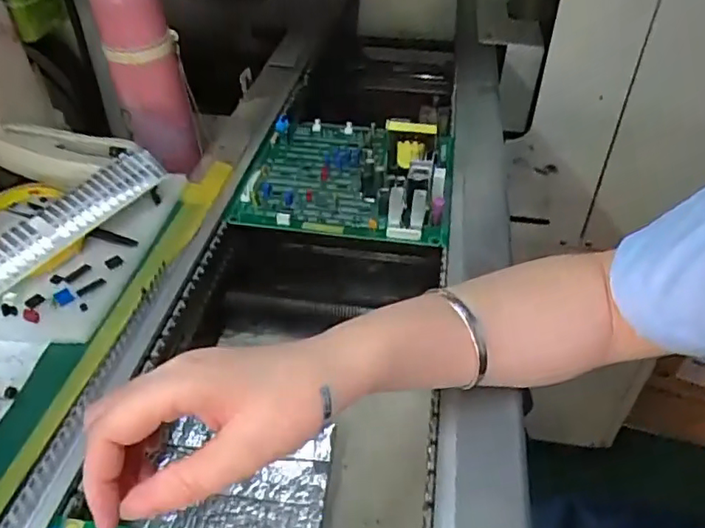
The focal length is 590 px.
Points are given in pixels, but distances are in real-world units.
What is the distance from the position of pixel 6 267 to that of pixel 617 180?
2.285ft

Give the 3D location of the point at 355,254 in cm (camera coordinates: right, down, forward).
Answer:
(0.3, -1.0, 58.0)

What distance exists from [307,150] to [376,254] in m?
0.122

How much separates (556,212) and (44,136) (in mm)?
600

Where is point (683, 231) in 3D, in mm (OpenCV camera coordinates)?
(176, -17, 314)

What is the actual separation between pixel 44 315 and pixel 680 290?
0.377 meters

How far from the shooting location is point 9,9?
553mm

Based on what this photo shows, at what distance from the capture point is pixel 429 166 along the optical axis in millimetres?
499

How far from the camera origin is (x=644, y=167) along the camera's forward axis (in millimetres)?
766

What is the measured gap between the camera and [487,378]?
33.3cm

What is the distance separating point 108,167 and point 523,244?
54.4 cm

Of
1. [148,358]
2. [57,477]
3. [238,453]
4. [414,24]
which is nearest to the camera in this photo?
[238,453]

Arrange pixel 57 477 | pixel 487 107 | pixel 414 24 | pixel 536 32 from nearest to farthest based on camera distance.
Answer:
pixel 57 477
pixel 487 107
pixel 536 32
pixel 414 24

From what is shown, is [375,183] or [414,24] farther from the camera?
[414,24]

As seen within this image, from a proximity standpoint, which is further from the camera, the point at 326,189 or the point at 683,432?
the point at 683,432

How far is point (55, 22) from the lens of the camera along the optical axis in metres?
0.621

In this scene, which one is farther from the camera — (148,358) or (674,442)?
(674,442)

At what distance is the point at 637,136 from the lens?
73.4 cm

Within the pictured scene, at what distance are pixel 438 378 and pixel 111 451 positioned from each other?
6.57 inches

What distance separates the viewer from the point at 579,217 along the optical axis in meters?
0.791

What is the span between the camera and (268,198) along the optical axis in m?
0.514

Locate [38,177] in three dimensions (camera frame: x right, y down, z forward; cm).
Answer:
(-25.3, -7.0, 47.5)

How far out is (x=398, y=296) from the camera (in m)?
0.590
